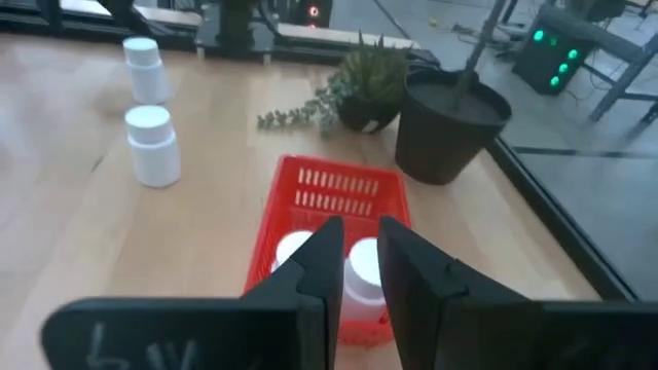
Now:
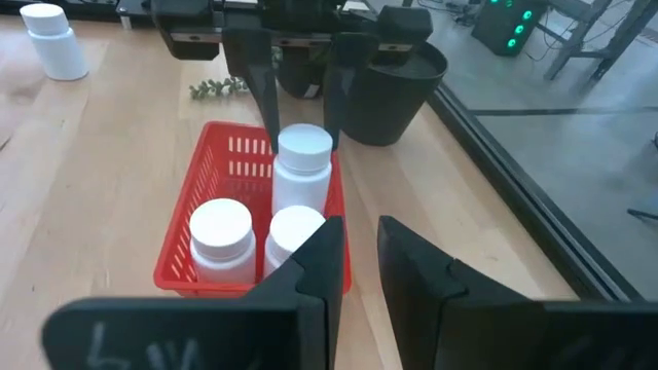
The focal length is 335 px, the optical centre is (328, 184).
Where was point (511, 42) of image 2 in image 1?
[554, 80]
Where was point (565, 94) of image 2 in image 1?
[613, 136]
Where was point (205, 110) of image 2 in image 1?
[270, 139]
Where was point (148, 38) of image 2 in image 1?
[218, 67]
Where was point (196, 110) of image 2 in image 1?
[263, 138]
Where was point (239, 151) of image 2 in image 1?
[307, 182]
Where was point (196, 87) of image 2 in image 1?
[263, 117]
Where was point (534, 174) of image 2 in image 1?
[576, 217]
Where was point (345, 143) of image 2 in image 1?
[404, 180]
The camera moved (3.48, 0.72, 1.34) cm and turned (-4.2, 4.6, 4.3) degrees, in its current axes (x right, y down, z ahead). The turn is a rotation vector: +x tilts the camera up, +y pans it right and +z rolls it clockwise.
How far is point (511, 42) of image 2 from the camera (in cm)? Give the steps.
Match in image 1: (554, 80)
Lens distortion: small
With the camera's turn undone = (554, 80) rotated by (4.2, -4.6, -4.3) degrees = (513, 43)
Parallax in x = 513 - 511 = 2 px, too small to triangulate
Depth ≈ 300.8 cm
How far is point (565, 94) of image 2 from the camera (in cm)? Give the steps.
Match in image 1: (613, 136)
Lens distortion: small
With the camera's turn undone = (613, 136) rotated by (4.2, -4.6, -4.3) degrees = (568, 95)
Parallax in x = 568 - 565 = 3 px, too small to triangulate
Depth ≈ 266.9 cm
